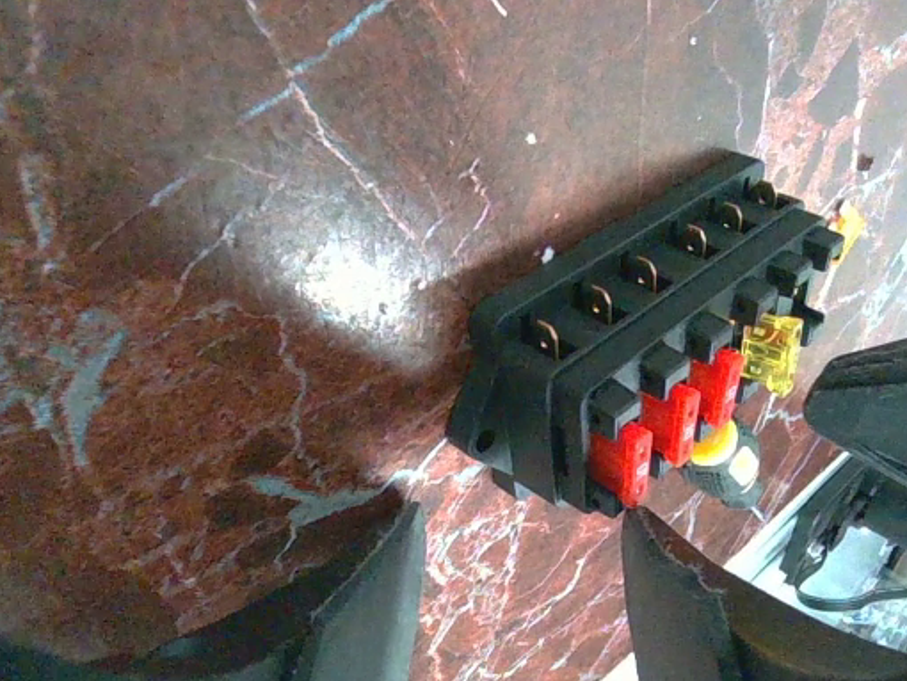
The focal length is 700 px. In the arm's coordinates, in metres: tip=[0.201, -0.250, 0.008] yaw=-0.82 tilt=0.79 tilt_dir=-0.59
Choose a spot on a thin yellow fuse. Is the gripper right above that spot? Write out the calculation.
Thin yellow fuse: at (769, 349)
Going straight down, the gripper lands at: (458, 481)
Error right in the picture ≈ 0.063 m
Error up in the picture ≈ 0.023 m
Picture right, in the arm's axes = (cos(yaw), sin(yaw)) = (cos(-0.82), sin(-0.82)) = (0.682, -0.731)
Picture up, in the arm's axes = (-sin(yaw), cos(yaw)) = (0.731, 0.682)
Move = error right * picture right + error up * picture up = 0.063 * (0.682, -0.731) + 0.023 * (0.731, 0.682) = (0.060, -0.030) m
Target = tip + move = (0.201, -0.250) + (0.060, -0.030) = (0.261, -0.280) m
Length of the move = sqrt(0.060^2 + (-0.030)^2) = 0.067 m
Lined up (within 0.02 m)? 0.067 >= 0.02, so no
